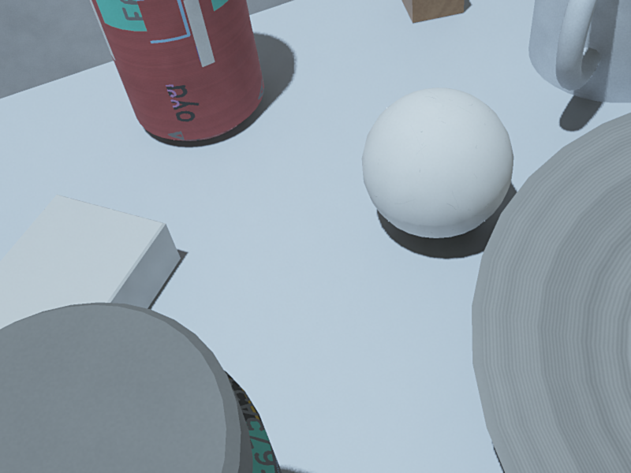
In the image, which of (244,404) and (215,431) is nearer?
(215,431)

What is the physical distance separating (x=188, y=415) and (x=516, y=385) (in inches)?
5.19

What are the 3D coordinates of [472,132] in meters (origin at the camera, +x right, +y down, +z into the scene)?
(0.054, -0.036, 0.245)

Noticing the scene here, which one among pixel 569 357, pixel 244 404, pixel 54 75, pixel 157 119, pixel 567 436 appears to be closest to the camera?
pixel 244 404

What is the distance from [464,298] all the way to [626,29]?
0.441 feet

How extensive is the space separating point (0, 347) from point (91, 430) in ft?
0.090

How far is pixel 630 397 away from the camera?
0.744 feet

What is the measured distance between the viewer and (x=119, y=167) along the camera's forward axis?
1.092 ft

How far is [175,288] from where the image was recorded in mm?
283

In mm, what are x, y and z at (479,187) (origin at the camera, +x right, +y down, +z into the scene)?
(57, -17, 247)

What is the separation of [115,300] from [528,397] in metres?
0.145

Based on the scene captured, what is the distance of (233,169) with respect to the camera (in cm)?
32.3

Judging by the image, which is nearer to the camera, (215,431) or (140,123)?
(215,431)

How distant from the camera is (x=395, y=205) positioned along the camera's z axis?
0.256m

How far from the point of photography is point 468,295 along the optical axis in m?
0.265

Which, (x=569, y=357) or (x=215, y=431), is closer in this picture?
(x=215, y=431)

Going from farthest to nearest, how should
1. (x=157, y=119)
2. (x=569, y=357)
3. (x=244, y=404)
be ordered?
(x=157, y=119) > (x=569, y=357) > (x=244, y=404)

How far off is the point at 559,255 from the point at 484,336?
0.049m

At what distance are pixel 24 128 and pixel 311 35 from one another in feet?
0.514

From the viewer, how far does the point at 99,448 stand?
0.380ft

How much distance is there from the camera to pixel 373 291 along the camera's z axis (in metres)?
0.271

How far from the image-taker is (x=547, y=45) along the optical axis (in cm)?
32.5

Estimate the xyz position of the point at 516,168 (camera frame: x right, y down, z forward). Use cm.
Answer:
(8.6, -2.9, 30.3)
